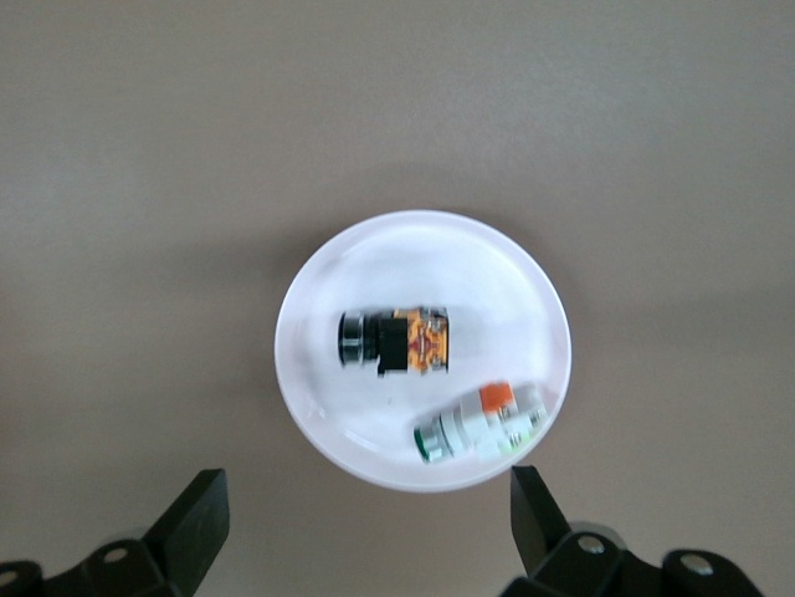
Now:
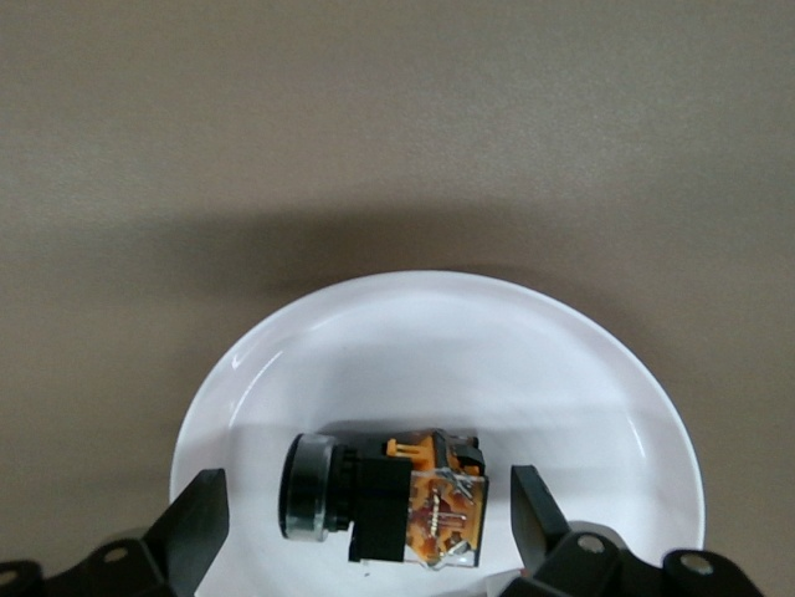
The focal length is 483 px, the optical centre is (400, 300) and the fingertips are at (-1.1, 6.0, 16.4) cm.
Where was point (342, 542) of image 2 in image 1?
[374, 366]
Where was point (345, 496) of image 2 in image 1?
[373, 339]
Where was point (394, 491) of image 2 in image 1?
[399, 332]
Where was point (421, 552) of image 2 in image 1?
[417, 366]
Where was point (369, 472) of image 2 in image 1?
[385, 324]
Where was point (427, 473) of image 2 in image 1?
[416, 321]
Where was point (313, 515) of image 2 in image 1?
[357, 353]
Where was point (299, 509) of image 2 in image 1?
[349, 350]
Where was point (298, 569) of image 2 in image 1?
[351, 389]
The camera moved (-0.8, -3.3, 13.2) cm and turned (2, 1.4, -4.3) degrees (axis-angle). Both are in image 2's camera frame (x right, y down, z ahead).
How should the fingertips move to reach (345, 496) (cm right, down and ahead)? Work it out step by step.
Same point in image 1: (373, 339)
Lens distortion: small
Corrected for the turn = (373, 339) rotated by (-2, -1.4, 4.3) degrees = (358, 353)
Shift in y = 353 - 496 = -143 px
Pixels from centre = 353 - 300 = 53 px
Depth = (focal length * move down - pixels from centre * move ahead) / shift = (483 * (-3.3) - 53 * 13.2) / (-143) = (-1593.9 - 699.6) / (-143) = -2293.5 / (-143) = 16.0 cm
Right of the camera = (x - centre x) * depth / focal length = (345 - 400) * 16.0 / 483 = -1.8 cm
Down from the camera = (y - centre y) * depth / focal length = (496 - 300) * 16.0 / 483 = 6.5 cm
Offset = (right, down, depth) - fingertips = (-1.8, 6.5, 16.0) - (-1.1, 6.0, 16.4) = (-0.7, 0.5, -0.4) cm
Between the fingers? yes
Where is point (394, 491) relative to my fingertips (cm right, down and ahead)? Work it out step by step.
Same point in image 1: (399, 332)
Lens distortion: small
Corrected for the turn = (399, 332) rotated by (-2, -1.4, 4.3) degrees = (384, 348)
Shift in y = 348 - 491 = -143 px
Pixels from centre = 348 - 300 = 48 px
Depth = (focal length * move down - pixels from centre * move ahead) / shift = (483 * (-3.3) - 48 * 13.2) / (-143) = (-1593.9 - 633.6) / (-143) = -2227.5 / (-143) = 15.6 cm
Right of the camera = (x - centre x) * depth / focal length = (394 - 400) * 15.6 / 483 = -0.2 cm
Down from the camera = (y - centre y) * depth / focal length = (491 - 300) * 15.6 / 483 = 6.2 cm
Offset = (right, down, depth) - fingertips = (-0.2, 6.2, 15.6) - (-1.1, 6.0, 16.4) = (0.9, 0.2, -0.8) cm
Between the fingers? yes
